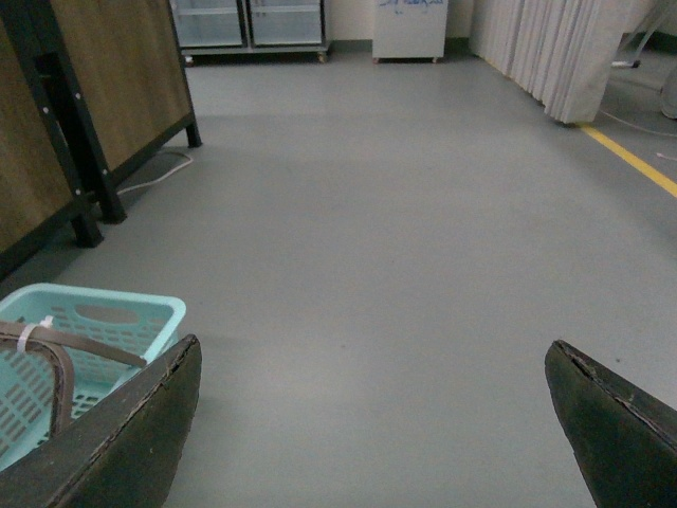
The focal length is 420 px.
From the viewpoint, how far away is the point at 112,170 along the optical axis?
1.215 m

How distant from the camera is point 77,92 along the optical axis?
1.037 metres

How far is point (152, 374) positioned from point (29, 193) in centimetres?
107.7

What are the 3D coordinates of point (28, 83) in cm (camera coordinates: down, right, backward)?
(-38.5, -67.9, -91.1)

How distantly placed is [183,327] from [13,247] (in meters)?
0.408

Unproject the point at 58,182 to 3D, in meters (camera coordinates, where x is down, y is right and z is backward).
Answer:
(-0.186, -0.680, -1.012)

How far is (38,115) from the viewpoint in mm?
944

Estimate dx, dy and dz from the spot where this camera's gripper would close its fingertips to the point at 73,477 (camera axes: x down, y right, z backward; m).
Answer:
(0.009, -0.046, 0.041)

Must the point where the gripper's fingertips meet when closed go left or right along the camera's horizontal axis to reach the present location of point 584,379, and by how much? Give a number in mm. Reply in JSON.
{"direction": "right", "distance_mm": 42}

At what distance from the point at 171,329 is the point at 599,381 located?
0.573 meters

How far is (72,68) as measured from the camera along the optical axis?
1019mm

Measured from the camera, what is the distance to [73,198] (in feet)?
3.492

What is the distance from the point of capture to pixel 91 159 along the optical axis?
111.5 centimetres

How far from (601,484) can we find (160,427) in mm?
86

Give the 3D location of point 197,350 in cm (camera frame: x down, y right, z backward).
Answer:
(2.1, -3.3, -9.7)

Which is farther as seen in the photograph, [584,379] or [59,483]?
[584,379]

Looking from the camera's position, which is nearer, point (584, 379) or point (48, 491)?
point (48, 491)

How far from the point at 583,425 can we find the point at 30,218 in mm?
1126

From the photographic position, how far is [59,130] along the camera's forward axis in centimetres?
99.9

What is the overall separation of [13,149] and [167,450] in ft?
3.501

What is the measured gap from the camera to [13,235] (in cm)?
88.3

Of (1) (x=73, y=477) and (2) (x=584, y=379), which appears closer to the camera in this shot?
(1) (x=73, y=477)

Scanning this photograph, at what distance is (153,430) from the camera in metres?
0.078

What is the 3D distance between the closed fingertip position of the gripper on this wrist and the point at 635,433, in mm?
52
